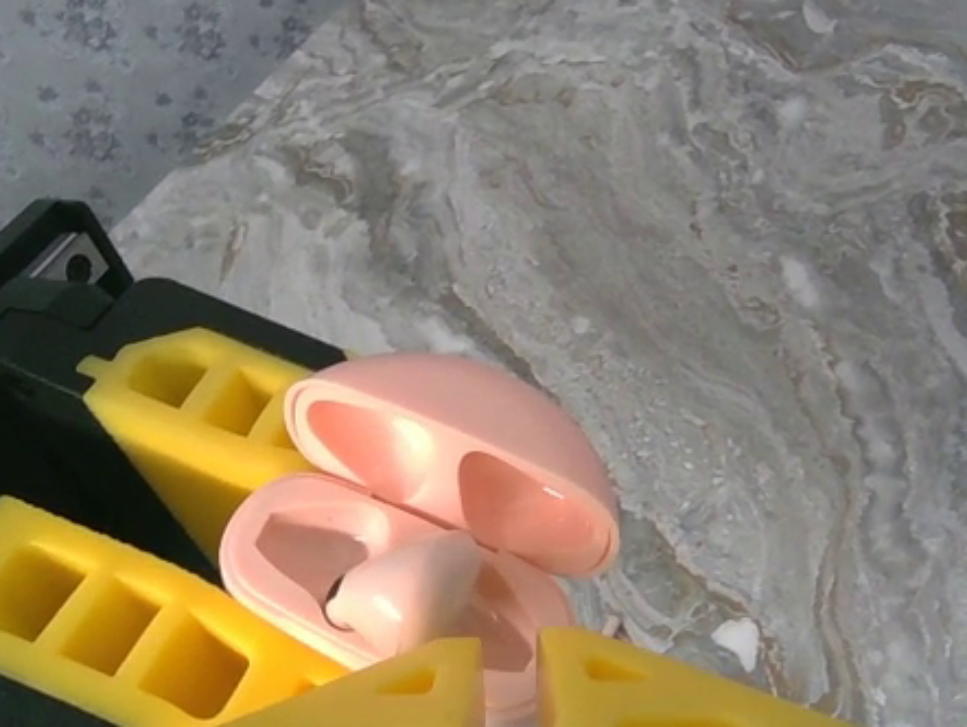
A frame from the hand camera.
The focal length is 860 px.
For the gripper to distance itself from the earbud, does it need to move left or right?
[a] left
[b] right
[b] right
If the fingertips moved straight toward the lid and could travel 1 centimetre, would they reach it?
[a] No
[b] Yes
[a] No
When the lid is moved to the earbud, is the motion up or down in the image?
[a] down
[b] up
[a] down
